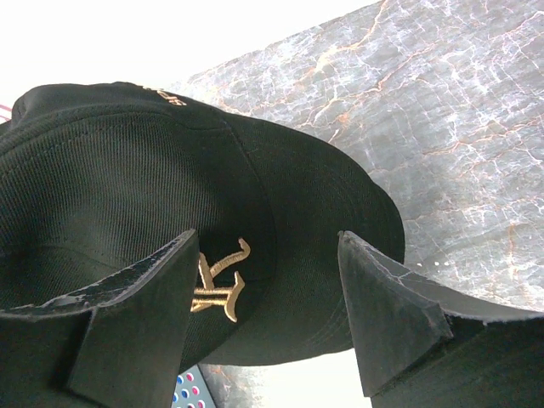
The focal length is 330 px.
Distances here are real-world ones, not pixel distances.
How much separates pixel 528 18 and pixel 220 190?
316 millimetres

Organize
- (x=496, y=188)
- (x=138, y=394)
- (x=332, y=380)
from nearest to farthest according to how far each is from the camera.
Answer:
1. (x=138, y=394)
2. (x=496, y=188)
3. (x=332, y=380)

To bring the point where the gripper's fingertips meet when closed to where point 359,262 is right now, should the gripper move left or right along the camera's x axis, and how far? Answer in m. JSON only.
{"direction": "right", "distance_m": 0.032}

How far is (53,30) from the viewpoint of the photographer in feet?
1.498

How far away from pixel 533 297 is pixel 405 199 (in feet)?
0.388

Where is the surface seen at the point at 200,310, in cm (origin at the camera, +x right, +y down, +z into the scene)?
(-3.5, 5.1, 16.1)

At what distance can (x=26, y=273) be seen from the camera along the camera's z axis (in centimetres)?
13.2

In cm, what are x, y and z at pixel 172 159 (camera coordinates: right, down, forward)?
(-4.5, -2.1, 15.0)

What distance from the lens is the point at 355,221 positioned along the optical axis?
213 mm

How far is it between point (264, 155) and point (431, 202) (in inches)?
7.01

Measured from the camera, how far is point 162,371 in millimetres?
99

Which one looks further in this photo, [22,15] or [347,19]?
[22,15]

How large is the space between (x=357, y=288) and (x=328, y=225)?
8.7 cm

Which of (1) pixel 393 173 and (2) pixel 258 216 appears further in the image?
(1) pixel 393 173

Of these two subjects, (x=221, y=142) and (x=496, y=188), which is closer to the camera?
(x=221, y=142)

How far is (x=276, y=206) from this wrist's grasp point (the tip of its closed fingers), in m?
0.040

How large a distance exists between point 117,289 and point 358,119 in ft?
1.023

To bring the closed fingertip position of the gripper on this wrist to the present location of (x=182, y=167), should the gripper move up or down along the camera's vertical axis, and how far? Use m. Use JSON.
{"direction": "up", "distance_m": 0.034}

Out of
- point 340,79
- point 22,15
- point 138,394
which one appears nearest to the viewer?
point 138,394

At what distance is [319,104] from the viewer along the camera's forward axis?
1.231 feet

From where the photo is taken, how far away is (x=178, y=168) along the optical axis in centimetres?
15.1

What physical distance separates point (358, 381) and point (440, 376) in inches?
10.02

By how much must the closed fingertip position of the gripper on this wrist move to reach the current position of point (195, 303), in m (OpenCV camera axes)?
(-0.035, 0.030, 0.009)

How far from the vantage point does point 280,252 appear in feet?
0.613

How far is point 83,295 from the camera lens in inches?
3.15

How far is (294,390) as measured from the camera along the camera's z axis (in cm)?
31.2

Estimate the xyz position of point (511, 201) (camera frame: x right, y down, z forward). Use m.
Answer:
(0.189, -0.003, 0.260)
